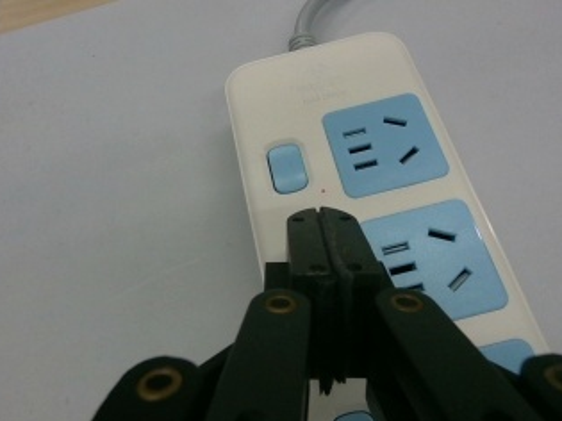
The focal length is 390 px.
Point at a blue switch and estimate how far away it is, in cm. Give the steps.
Location: (286, 157)
Opposite edges: (272, 172), (302, 164)
Size in the image = sqrt((302 - 272)^2 + (172 - 164)^2) = 31 px
True size ≈ 1.1 cm
Distance = focal length * true size / size in the image = 390 * 1.1 / 31 = 13.8 cm
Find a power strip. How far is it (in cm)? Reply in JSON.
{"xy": [347, 148], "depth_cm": 12.8}
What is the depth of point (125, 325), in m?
0.14
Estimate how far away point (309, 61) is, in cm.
14.5
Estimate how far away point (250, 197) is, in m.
0.13
